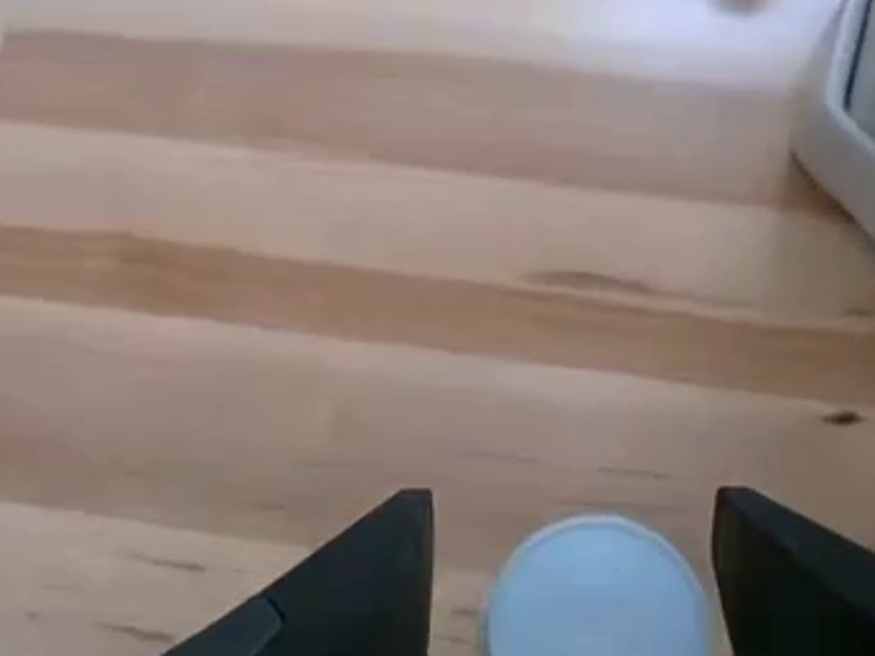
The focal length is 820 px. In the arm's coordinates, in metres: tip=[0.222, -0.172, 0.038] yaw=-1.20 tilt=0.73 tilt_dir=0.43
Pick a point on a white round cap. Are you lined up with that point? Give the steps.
White round cap: pixel (599, 629)
Spot straight below the gripper: (589, 518)
Offset right in the image ≈ 0.001 m
Offset up in the image ≈ -0.015 m
Image right, in the arm's axes = (cos(yaw), sin(yaw)) = (cos(-1.20), sin(-1.20)) = (0.362, -0.932)
Image up, in the arm's axes = (-sin(yaw), cos(yaw)) = (0.932, 0.362)
Move = offset right · image right + offset up · image up = 0.001 · (0.362, -0.932) + (-0.015) · (0.932, 0.362) = (-0.014, -0.006) m
Goal = tip + move = (0.222, -0.172) + (-0.014, -0.006) = (0.208, -0.178) m
Distance to move = √((-0.014)² + (-0.006)²) = 0.015 m
Lined up (within 0.02 m)? 0.015 < 0.02, so yes
